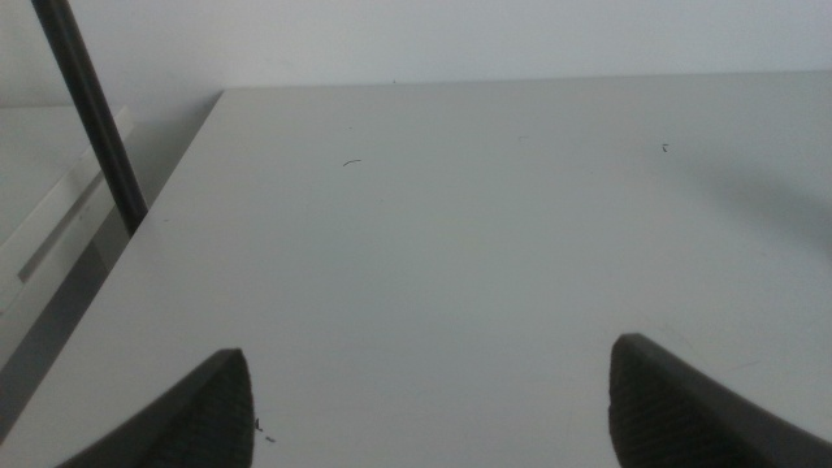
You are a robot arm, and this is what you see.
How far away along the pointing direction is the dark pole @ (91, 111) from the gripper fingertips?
That'd be 29.8 cm.
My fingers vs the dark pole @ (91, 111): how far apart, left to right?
I'd say 21.8 cm to the left.
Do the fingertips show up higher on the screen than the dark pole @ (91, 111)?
No.
